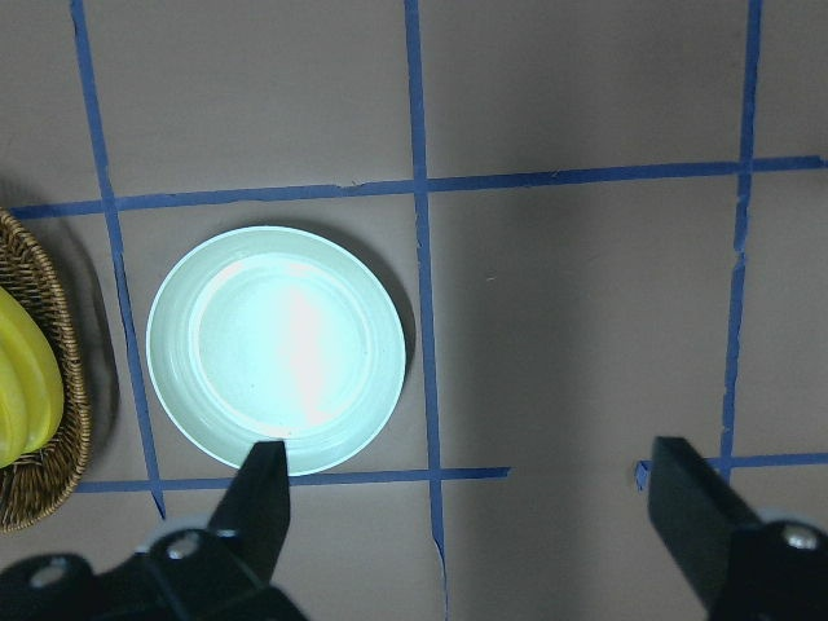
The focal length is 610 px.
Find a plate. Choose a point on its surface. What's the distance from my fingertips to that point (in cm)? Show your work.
Where the fingertips would meet: at (467, 455), depth ≈ 15.9 cm
Plate: at (274, 333), depth ≈ 47.2 cm
Ahead = object depth − fingertip depth = 47.2 − 15.9 = 31.3 cm
Right of the fingertips ≈ -12.8 cm
Down from the fingertips ≈ -1.9 cm
Straight-line distance = √(ahead² + right² + down²) = √(31.3² + (-12.8)² + (-1.9)²) = 33.9 cm
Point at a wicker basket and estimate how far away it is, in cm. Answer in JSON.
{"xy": [42, 479], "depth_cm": 49.2}
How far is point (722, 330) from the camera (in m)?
0.470
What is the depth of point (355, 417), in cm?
48.1
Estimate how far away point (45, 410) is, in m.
0.454
